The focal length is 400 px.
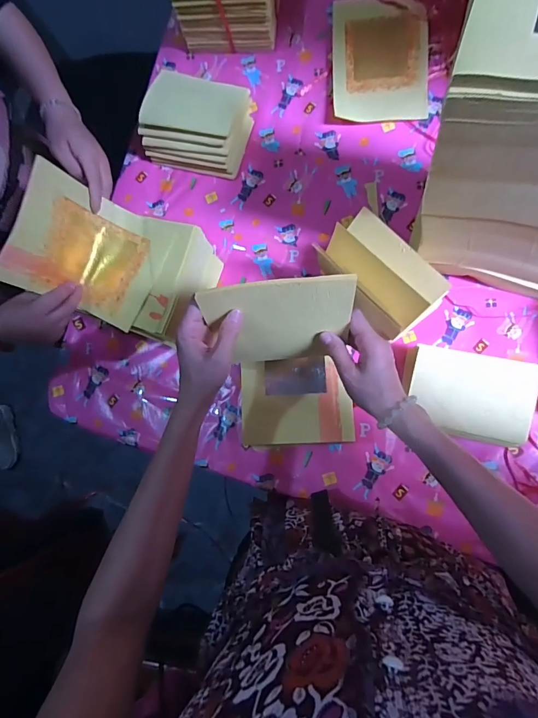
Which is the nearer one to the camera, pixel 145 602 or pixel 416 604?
pixel 416 604

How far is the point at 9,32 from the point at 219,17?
1.057 feet

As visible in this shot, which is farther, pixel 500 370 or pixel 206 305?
pixel 500 370

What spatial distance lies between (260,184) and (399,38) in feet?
1.142

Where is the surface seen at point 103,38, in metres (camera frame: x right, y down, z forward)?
(-0.401, -0.777, 0.960)

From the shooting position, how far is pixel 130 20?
0.968m

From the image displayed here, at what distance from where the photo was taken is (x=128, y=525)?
390 millimetres

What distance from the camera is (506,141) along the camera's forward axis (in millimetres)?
360

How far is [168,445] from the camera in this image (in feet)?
1.365

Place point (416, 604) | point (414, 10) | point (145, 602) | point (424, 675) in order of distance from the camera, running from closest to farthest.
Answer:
point (424, 675) < point (416, 604) < point (145, 602) < point (414, 10)

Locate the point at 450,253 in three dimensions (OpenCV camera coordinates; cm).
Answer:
(26.2, -15.2, 57.3)

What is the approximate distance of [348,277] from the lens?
0.395m

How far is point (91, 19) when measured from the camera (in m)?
0.933

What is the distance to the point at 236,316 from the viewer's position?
1.409 ft

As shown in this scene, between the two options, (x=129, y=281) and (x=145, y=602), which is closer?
(x=145, y=602)

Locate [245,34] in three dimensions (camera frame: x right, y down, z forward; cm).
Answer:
(-4.1, -56.3, 68.7)

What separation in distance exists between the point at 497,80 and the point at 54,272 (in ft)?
1.766

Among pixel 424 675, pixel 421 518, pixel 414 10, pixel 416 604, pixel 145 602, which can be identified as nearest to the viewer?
pixel 424 675

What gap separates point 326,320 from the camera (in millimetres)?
450

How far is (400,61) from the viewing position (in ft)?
2.247

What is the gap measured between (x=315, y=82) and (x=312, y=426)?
1.982 ft

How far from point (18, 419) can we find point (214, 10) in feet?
4.592

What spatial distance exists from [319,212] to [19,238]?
0.451 meters
